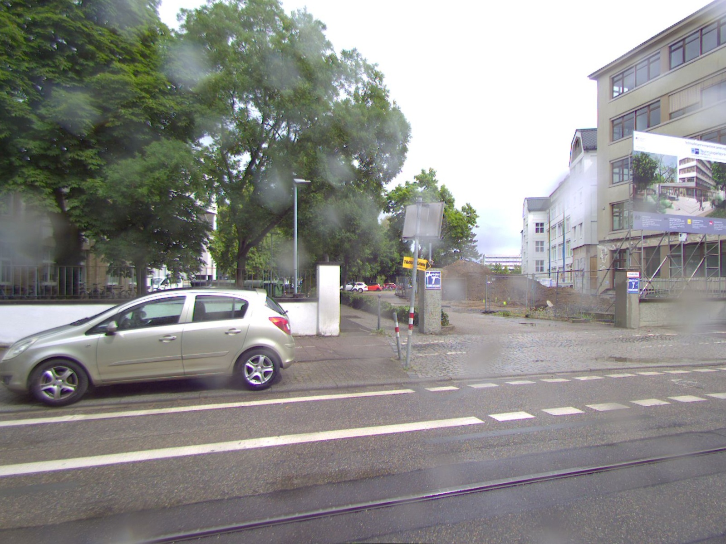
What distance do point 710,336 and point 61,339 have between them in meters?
15.3

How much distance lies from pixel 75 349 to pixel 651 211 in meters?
17.8

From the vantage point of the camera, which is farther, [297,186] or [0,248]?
[0,248]

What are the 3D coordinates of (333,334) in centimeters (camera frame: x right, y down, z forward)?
(-77, 160, 1185)

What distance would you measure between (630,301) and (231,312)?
13.9 m

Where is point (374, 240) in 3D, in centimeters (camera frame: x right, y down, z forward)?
(61, -153, 2235)

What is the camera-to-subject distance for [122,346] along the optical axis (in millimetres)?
6213

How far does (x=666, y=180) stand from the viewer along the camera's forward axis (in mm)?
16279

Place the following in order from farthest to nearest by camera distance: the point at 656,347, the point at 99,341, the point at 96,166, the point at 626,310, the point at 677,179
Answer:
the point at 96,166 → the point at 677,179 → the point at 626,310 → the point at 656,347 → the point at 99,341

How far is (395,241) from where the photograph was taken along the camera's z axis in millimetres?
41404

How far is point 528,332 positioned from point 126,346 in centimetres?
1062

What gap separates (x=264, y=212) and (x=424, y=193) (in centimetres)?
2188

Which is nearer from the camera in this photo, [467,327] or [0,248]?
[467,327]

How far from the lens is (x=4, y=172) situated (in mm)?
17159

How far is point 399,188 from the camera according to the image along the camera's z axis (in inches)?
1694

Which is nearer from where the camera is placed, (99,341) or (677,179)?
(99,341)

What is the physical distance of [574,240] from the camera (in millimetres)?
55993

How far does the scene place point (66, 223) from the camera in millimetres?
20683

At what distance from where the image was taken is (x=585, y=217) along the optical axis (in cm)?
5246

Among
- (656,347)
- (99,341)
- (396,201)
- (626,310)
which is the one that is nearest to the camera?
(99,341)

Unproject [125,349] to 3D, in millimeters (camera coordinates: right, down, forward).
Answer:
(-3191, 1011, 6223)

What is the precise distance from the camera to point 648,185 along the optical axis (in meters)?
16.0

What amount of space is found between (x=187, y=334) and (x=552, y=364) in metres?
6.59
